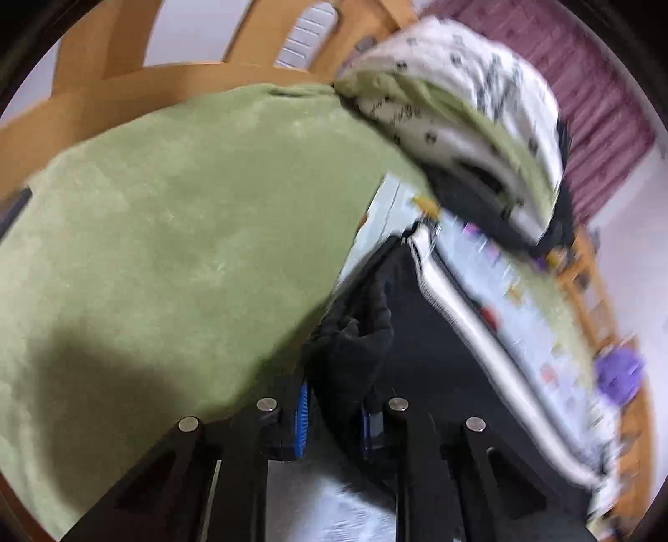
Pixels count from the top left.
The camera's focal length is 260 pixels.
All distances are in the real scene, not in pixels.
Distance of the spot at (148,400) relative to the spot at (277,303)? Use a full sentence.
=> The real-world distance between the spot at (277,303) and the spot at (148,400) is approximately 9.1 cm.
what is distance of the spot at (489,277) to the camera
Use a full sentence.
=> The camera is separated from the spot at (489,277) by 35.6 cm.
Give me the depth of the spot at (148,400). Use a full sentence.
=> The estimated depth of the spot at (148,400) from the camera is 8.4 cm.
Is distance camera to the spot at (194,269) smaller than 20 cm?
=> yes
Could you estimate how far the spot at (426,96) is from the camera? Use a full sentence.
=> From where the picture was taken, the spot at (426,96) is about 38.4 cm away.
